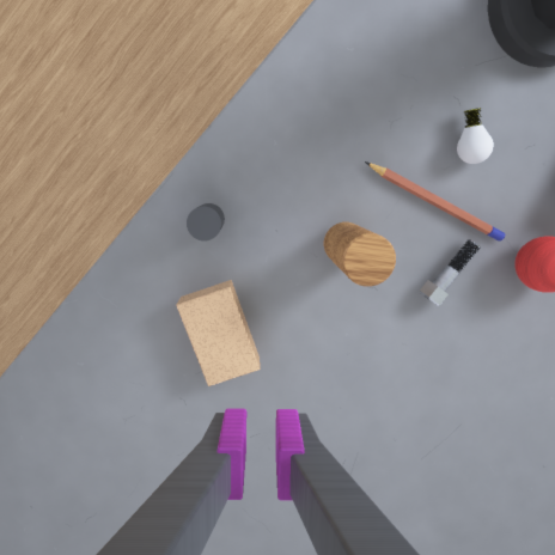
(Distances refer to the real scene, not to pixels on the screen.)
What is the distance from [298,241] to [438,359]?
156 mm

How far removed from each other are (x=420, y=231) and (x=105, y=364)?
0.274m

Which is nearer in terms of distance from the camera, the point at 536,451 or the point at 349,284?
the point at 349,284

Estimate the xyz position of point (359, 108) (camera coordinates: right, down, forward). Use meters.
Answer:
(0.061, -0.126, 0.329)

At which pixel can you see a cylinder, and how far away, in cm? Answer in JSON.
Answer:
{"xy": [360, 254], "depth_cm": 27.5}

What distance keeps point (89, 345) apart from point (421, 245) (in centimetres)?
27.8

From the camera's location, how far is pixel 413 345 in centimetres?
37.3

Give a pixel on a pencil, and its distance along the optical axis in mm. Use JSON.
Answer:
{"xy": [438, 202], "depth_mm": 341}

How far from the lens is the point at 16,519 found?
388 mm

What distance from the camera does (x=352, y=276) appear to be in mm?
278

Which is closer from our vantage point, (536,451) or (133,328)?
(133,328)

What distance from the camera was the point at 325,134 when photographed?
0.332 m

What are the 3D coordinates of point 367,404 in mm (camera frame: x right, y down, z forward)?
(77, 108, 383)

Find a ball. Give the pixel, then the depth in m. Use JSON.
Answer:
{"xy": [548, 264], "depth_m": 0.323}

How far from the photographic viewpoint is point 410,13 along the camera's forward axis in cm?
31.7

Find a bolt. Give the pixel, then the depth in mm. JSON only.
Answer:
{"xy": [449, 274], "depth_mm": 346}

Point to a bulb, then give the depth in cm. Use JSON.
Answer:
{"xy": [474, 139], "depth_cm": 31.8}

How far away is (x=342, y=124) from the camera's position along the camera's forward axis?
33.1 centimetres

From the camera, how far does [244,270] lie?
0.351 meters

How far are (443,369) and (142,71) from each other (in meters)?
1.029

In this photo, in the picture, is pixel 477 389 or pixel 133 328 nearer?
pixel 133 328

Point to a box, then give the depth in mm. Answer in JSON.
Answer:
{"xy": [219, 333], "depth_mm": 335}

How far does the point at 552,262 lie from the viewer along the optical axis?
12.67 inches
